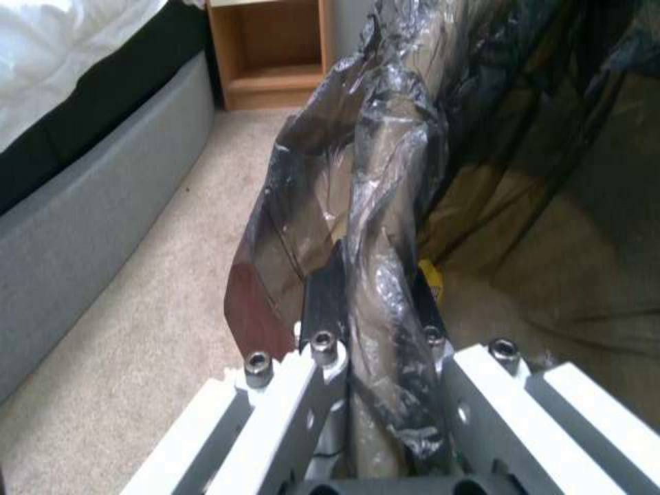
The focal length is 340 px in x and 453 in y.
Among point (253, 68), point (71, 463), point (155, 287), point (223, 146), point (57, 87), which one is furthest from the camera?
point (253, 68)

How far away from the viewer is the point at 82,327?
2.024ft

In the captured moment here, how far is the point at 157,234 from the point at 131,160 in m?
0.134

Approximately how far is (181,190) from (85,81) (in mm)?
299

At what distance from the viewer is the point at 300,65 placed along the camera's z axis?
1.327 metres

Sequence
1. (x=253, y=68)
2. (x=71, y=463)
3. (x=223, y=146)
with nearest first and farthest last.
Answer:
(x=71, y=463) → (x=223, y=146) → (x=253, y=68)

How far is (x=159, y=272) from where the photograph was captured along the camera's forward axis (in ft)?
2.310

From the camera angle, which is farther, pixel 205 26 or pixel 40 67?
pixel 205 26

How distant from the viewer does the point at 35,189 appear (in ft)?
1.855

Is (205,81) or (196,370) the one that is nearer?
(196,370)

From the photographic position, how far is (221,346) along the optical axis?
56.9 cm

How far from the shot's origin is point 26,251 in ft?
1.737

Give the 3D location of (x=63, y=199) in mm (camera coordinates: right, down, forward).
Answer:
(-455, -71, 584)

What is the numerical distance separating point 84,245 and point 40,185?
10.0cm

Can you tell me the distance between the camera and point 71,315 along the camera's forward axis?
611mm

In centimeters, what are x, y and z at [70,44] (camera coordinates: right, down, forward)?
(-43.4, -26.9, 57.1)

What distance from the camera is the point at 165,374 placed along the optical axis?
54.4cm

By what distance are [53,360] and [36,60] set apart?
1.187 feet

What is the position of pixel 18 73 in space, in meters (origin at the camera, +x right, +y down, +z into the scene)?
(-0.440, -0.195, 0.484)

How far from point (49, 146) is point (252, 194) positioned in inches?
16.48

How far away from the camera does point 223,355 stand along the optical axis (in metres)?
0.556

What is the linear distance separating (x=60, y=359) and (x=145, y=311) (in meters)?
0.138

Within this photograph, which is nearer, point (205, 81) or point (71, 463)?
point (71, 463)
